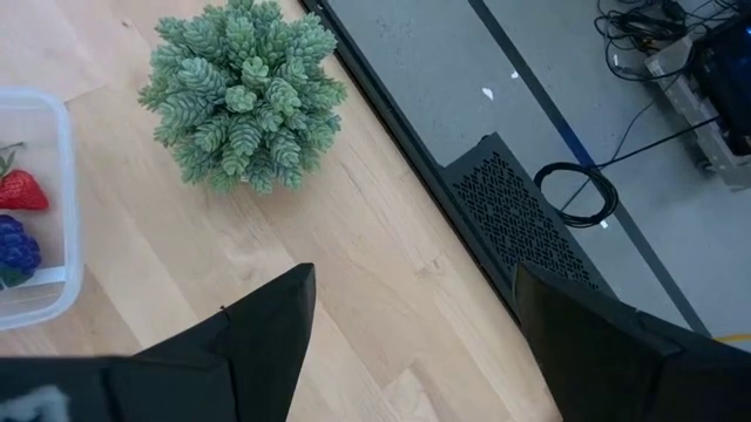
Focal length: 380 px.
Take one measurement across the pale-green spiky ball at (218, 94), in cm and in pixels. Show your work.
Physical size: about 14.5 cm
Edges: (141, 90), (341, 101)
Size in the image = sqrt((341 - 141)^2 + (101 - 90)^2) = 200 px
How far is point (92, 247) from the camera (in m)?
0.316
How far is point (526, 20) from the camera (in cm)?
168.5
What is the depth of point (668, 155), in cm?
177.0
